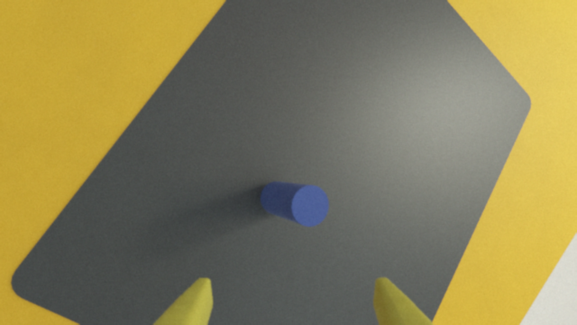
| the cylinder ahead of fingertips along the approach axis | 10.8 cm. |
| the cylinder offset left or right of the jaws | Right 0.3 cm. |
